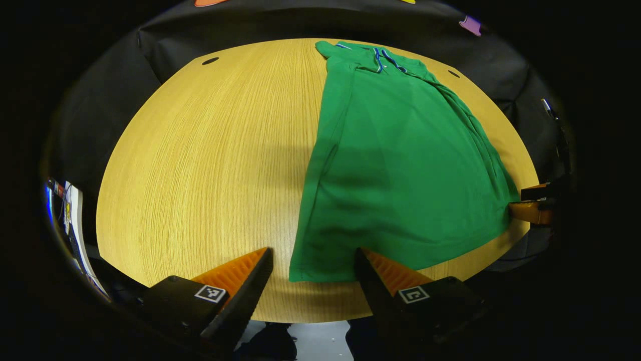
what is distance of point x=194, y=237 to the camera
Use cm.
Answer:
13.3
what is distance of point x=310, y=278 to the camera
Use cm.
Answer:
12.9
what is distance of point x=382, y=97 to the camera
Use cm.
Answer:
20.9
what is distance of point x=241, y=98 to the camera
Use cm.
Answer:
19.8
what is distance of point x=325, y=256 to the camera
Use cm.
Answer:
13.7
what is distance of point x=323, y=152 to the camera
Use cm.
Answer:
17.1
